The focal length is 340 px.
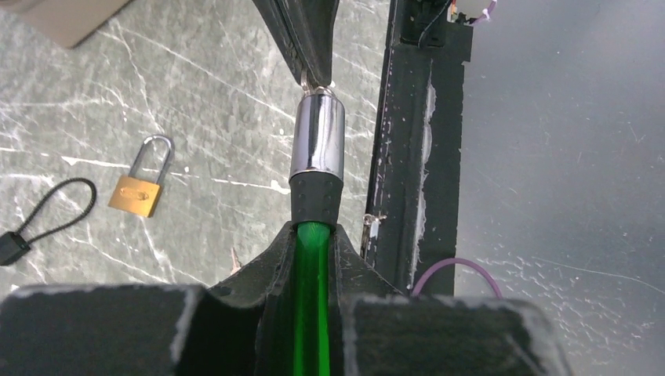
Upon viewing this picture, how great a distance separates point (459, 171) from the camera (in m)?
0.48

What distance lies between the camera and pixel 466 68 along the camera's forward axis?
0.52 m

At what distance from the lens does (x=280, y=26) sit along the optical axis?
0.466 feet

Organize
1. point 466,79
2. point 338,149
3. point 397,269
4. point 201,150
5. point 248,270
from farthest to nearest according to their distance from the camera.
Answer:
point 466,79
point 201,150
point 397,269
point 338,149
point 248,270

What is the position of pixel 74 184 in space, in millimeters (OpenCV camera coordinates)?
(-356, -8, 463)

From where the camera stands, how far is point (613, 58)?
0.54 meters

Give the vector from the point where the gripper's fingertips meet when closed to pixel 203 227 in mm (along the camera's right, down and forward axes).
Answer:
(-167, 33, 306)

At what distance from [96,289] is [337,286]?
0.176 feet

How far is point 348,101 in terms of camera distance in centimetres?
50.5

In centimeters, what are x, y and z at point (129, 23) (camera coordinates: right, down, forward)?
(-31.6, -26.2, 52.4)

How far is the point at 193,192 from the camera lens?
0.47 meters

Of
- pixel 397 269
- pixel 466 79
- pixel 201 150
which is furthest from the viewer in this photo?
pixel 466 79

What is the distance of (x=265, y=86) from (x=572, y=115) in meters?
0.47

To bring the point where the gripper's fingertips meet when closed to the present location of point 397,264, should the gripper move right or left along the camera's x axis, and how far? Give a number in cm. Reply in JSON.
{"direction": "right", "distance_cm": 9.4}

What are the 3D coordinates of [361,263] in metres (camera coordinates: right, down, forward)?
(0.008, 0.021, 0.096)

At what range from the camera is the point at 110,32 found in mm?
519

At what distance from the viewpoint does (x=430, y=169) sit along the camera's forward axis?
48.0cm

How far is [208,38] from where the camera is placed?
1.713 ft

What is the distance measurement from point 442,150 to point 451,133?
31 millimetres

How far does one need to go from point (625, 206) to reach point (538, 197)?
0.422ft

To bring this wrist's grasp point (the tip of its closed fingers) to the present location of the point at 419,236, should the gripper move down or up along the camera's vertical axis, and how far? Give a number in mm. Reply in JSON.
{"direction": "down", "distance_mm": 45}

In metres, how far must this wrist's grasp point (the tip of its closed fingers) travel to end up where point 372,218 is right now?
0.32

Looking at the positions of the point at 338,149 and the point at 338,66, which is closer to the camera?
the point at 338,149

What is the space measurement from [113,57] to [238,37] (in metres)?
0.19

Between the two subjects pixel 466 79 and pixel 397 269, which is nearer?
pixel 397 269

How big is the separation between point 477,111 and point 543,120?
10.2 cm
